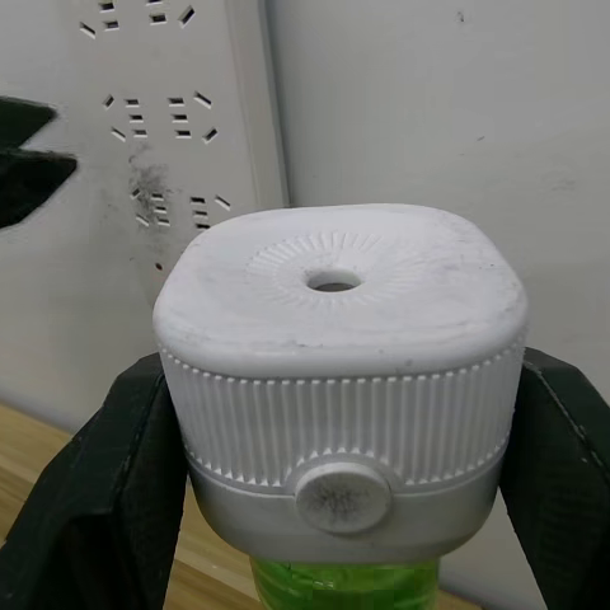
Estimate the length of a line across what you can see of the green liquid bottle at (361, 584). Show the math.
Real size ≈ 3.2 cm
Opposite edges: (255, 583), (437, 586)
Size in the image = √((437 − 255)² + (586 − 583)²) = 182 px
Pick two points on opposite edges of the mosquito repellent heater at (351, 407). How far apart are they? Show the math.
Real size ≈ 4.9 cm
Opposite edges: (174, 407), (514, 407)
Size in the image = 514 − 174 = 340 px
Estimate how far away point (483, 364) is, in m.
0.063
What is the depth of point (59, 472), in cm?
6.3
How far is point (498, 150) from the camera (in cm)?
18.5
